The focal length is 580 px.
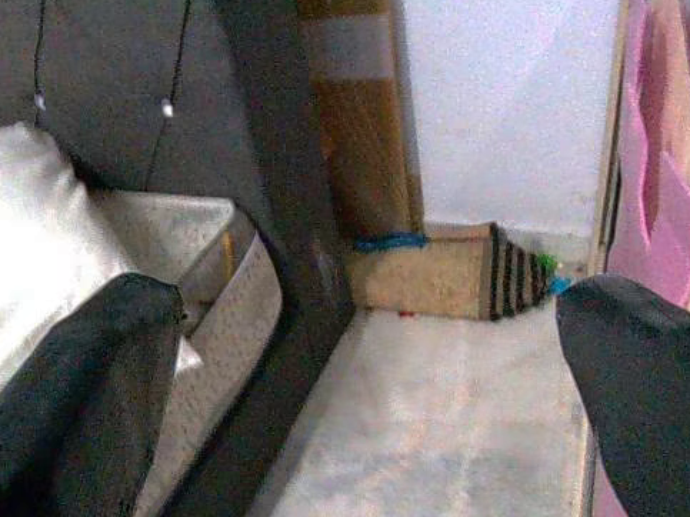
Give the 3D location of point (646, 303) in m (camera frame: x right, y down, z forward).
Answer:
(0.043, 0.007, 0.085)

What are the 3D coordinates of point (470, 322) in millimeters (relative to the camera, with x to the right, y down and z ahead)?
(250, 128, 1173)

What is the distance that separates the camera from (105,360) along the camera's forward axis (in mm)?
70

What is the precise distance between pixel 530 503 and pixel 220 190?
0.665 meters

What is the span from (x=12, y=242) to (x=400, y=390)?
69.8 centimetres

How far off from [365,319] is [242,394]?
402mm

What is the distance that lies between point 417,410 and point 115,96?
0.718 metres

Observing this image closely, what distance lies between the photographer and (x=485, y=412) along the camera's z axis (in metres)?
1.010

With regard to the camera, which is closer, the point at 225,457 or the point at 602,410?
the point at 602,410

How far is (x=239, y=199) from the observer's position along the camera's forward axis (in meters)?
0.899

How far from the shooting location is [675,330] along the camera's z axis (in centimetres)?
7.6

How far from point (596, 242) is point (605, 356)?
1.153 meters

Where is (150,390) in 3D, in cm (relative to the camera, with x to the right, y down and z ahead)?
(-2.9, 2.0, 8.6)

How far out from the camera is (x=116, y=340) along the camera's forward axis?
0.074m

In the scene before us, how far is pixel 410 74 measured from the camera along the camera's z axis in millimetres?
1123

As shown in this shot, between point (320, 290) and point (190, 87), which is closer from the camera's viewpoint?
point (190, 87)

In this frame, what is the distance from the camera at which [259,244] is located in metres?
0.886

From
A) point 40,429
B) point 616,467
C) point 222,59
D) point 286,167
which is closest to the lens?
point 40,429

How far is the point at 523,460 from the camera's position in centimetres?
92.9

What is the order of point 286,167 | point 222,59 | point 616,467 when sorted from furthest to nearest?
point 286,167
point 222,59
point 616,467

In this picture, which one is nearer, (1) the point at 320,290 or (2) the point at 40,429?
(2) the point at 40,429

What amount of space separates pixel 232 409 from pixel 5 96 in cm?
63.9

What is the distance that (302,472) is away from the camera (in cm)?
96.6
